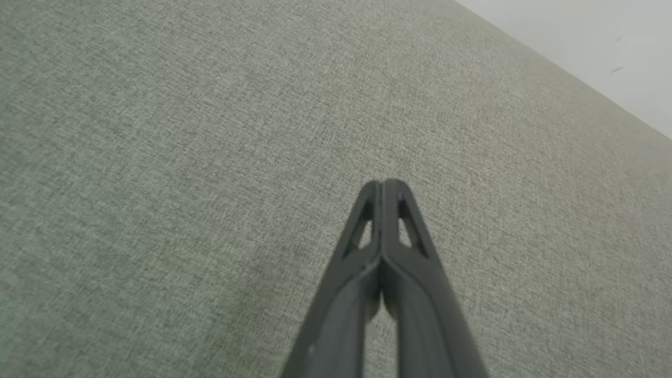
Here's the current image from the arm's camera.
Operator: How far would I have to move to get from the spot at <574, 147> to the spot at <22, 42> in a straight line? In metres, please. Roughly is fine. Leave out the unit.
Robot: 0.30
Operator: How far would I have to move to get from the spot at <586, 343> to the spot at <341, 85> in a straight line? In metres, please. Roughly is fine. Leave out the unit.
Robot: 0.17
Operator: How far would I have to move to get from the spot at <205, 49> to the spot at <273, 361> in a straight line? In metres, please. Roughly is fine. Leave out the unit.
Robot: 0.14
Operator: I want to know how far the spot at <273, 361> is from the camera. In metres, please. Roughly is fine. Leave out the unit.
Robot: 0.14
